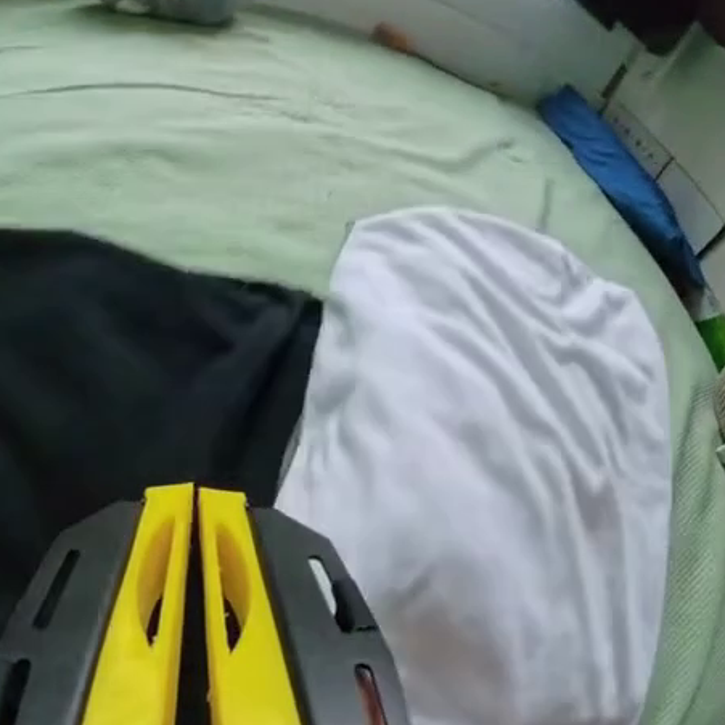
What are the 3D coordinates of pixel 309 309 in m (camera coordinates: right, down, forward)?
(-0.037, -0.039, 0.334)

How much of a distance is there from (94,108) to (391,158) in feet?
1.194

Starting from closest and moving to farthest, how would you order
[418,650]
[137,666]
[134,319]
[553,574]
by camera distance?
1. [137,666]
2. [418,650]
3. [553,574]
4. [134,319]

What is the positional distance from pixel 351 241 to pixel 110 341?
19.7 cm

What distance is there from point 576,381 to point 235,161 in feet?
1.225

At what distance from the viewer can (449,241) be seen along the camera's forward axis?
32.6 cm

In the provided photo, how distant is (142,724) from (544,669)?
0.736 feet

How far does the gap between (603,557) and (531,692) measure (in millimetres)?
89

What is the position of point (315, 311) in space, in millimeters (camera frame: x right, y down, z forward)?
(-33, -38, 335)

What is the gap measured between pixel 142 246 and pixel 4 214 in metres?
0.134

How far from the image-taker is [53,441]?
0.206 meters

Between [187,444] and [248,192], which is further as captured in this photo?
[248,192]

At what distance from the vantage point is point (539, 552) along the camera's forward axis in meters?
0.215

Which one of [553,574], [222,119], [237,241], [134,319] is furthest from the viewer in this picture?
[222,119]

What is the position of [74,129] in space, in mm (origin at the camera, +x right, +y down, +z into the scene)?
(-280, -282, 409)

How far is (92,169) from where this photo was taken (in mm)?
372

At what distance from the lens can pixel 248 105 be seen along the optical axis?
575 millimetres

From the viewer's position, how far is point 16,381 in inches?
8.59

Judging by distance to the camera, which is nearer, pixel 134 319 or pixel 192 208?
pixel 134 319

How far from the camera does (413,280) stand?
1.004 ft

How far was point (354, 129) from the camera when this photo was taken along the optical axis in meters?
0.624

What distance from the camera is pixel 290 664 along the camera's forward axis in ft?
0.205

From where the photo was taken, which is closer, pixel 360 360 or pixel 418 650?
pixel 418 650
